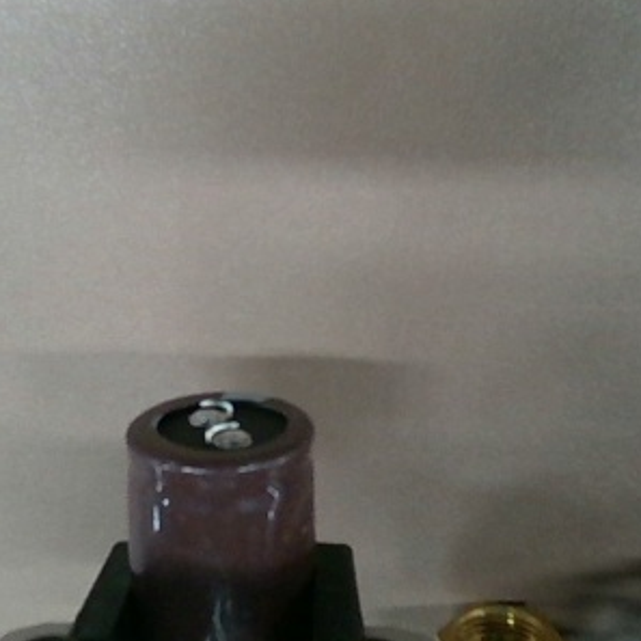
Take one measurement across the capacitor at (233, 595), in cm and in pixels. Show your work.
True size ≈ 2.7 cm
Endpoints: (140, 597), (306, 594)
Size in pixels = √((306 - 140)² + (597 - 594)²) = 166 px
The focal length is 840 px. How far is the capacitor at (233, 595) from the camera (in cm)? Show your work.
Distance from the camera = focal length · true size / size in pixels = 840 · 2.7 / 166 = 13.7 cm
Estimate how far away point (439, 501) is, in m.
0.18
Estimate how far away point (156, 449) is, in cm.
13.0
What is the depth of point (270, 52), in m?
0.15
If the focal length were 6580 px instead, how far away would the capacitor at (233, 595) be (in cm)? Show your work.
Distance from the camera = focal length · true size / size in pixels = 6580 · 2.7 / 166 = 107.0 cm
